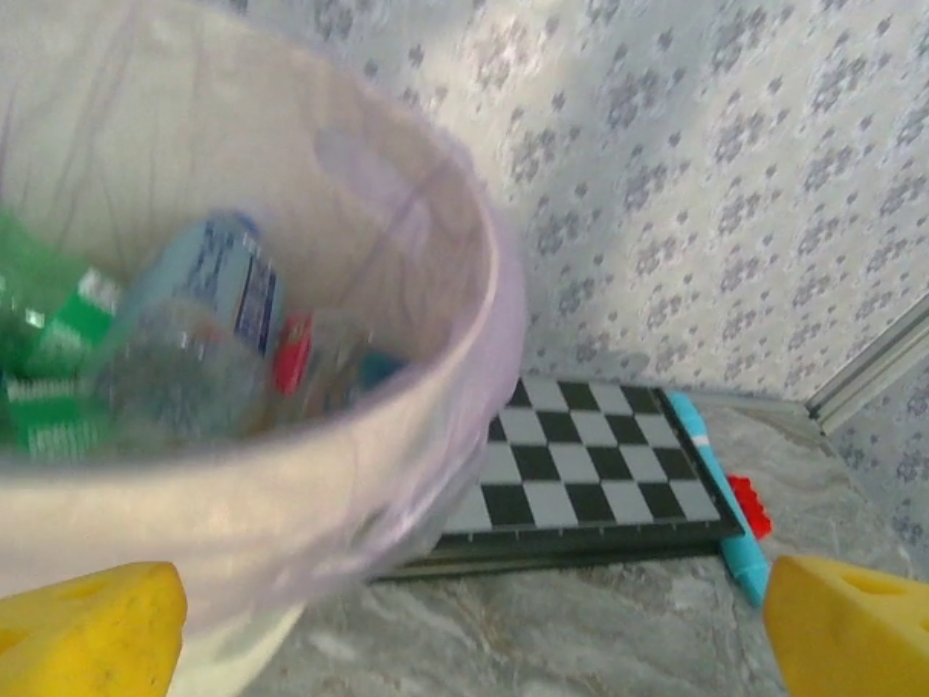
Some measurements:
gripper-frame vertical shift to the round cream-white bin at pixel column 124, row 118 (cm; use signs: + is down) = -5.6
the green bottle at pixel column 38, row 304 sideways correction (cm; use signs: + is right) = -18.6
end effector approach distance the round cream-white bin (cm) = 25.1
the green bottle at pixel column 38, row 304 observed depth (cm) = 25.6
